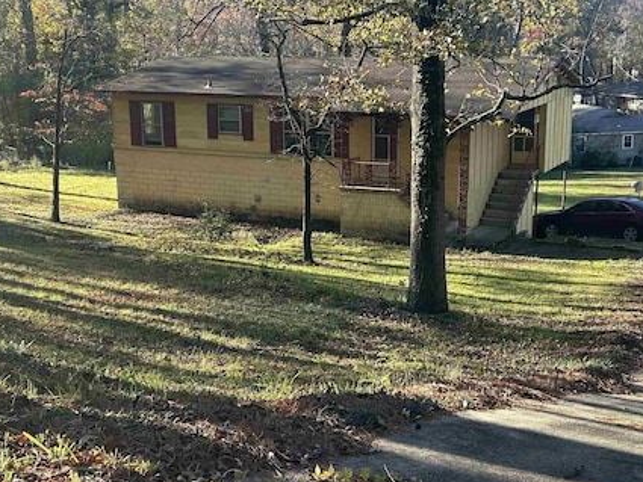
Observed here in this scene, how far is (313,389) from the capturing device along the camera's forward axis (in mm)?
7045

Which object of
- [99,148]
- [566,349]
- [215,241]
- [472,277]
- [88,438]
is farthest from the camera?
[99,148]

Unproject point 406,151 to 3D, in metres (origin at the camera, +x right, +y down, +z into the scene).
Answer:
(2.38, -2.51, 21.32)

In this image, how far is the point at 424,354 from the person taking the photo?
31.9 ft

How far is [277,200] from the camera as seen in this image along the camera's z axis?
23220 mm

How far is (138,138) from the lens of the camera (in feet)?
81.9

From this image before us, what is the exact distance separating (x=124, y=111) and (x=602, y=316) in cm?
1764

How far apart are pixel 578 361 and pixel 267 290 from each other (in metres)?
5.84

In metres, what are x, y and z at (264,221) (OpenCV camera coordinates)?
(-1.77, -0.61, 23.43)

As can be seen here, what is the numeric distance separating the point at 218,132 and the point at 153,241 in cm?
577

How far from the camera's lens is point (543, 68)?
16394 millimetres

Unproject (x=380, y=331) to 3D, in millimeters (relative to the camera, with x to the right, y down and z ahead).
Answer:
(854, 1314, 11036)

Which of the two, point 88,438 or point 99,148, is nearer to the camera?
point 88,438

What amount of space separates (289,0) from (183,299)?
5.63 metres

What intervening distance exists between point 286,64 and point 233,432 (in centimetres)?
2142

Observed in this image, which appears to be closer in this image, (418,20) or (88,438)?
(88,438)

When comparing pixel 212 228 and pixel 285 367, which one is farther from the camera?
pixel 212 228

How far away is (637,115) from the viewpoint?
53695mm

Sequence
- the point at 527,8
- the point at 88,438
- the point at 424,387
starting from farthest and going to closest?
the point at 527,8, the point at 424,387, the point at 88,438

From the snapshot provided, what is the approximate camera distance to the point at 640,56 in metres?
66.7

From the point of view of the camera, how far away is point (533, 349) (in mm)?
10208

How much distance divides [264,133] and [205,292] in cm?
1090

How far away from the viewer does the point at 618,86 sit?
6734cm
